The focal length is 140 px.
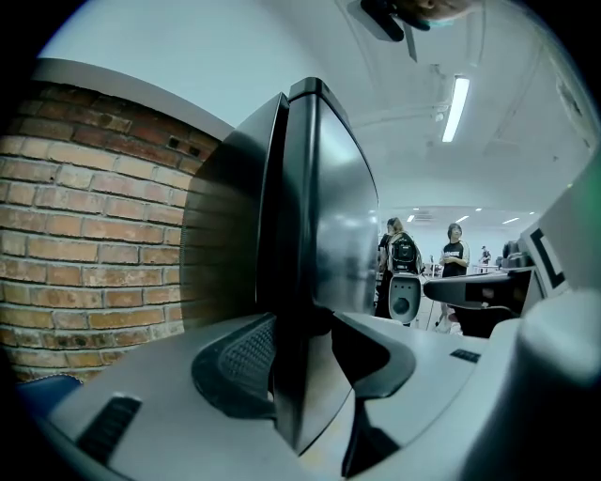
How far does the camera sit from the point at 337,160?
11.2 cm

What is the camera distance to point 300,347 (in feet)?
0.267

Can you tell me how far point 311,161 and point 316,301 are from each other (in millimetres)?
97

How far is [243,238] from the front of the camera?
10.7 cm

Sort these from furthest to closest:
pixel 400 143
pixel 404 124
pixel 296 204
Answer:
pixel 400 143, pixel 404 124, pixel 296 204

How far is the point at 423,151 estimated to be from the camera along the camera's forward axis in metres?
1.971

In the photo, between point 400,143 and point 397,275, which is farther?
point 400,143

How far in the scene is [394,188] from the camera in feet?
8.988

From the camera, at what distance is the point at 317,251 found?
9.5cm

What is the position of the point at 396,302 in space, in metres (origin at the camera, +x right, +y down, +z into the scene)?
(0.845, 0.549, 1.083)

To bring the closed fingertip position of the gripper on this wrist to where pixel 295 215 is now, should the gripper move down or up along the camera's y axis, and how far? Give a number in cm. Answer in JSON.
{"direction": "up", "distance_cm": 7.1}

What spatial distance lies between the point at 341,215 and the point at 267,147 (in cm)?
8.5

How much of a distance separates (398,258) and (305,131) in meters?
1.423

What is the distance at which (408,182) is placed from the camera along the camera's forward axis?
2.560m

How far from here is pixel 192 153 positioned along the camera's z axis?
364 millimetres

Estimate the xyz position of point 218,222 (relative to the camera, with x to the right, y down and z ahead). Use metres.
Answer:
(-0.085, -0.020, 0.130)

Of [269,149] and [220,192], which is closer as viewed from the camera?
[269,149]

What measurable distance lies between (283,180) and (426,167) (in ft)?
12.407

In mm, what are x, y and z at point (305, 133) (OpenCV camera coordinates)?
(2, -82, 92)

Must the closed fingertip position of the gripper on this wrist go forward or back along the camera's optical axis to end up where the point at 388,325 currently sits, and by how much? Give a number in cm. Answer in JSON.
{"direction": "back", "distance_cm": 4.5}

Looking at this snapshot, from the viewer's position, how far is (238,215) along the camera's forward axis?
0.369 feet

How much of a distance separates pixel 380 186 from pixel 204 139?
3.431 m

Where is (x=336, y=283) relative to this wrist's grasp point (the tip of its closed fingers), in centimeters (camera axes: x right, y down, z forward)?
(2.0, -2.0, 0.1)

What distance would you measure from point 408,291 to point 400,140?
2538mm

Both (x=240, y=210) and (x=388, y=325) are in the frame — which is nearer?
(x=388, y=325)

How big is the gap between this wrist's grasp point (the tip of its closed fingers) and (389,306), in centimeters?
136.7

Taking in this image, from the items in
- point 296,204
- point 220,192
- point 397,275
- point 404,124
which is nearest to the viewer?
point 296,204
